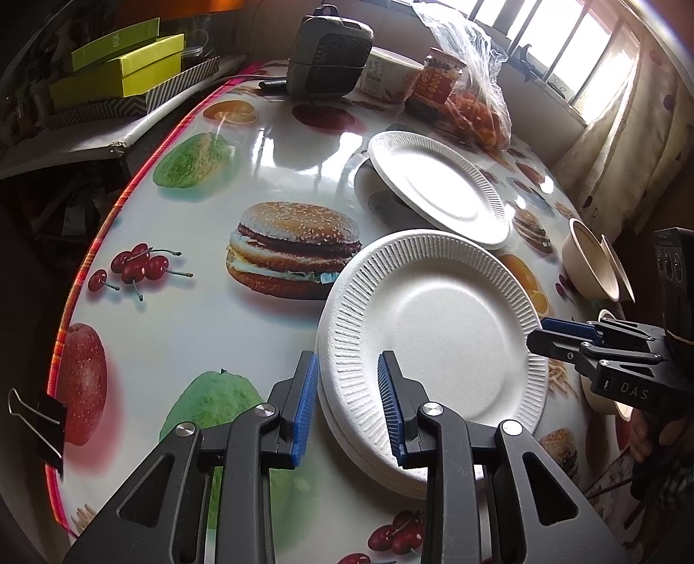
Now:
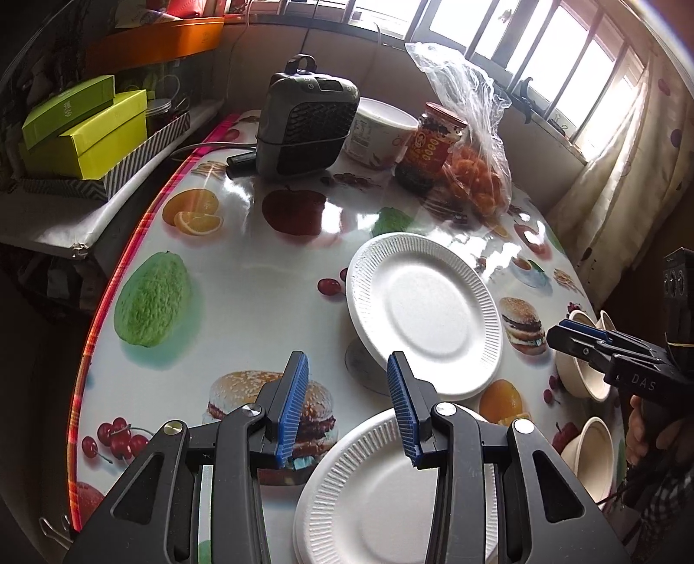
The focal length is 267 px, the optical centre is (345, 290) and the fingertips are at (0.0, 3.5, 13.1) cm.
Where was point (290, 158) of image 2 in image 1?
[316, 79]
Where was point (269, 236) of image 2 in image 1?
[299, 127]
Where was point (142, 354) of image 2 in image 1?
[177, 193]
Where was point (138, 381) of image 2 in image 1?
[169, 211]
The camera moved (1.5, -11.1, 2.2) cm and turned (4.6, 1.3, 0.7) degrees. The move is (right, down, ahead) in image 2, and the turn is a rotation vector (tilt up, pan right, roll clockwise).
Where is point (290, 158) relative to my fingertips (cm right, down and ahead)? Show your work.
Same point in image 1: (316, 79)
Lens distortion: too large to triangulate
Depth by eye ≈ 27.0 cm
Right of the camera ≈ -6.2 cm
Down from the camera ≈ -15.0 cm
From the fingertips = (right, down, depth) - fingertips = (-6.2, -15.0, 27.0) - (0.0, 3.5, 13.1) = (-6.2, -18.5, 13.9) cm
Would closing now pinch that exact spot? no
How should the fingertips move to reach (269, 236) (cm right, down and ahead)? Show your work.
Same point in image 1: (299, 127)
Lens distortion: too large to triangulate
Depth by eye ≈ 25.2 cm
Right of the camera ≈ -7.5 cm
Down from the camera ≈ -5.4 cm
From the fingertips = (right, down, depth) - fingertips = (-7.5, -5.4, 25.2) - (0.0, 3.5, 13.1) = (-7.5, -8.9, 12.1) cm
Would closing now pinch that exact spot? no
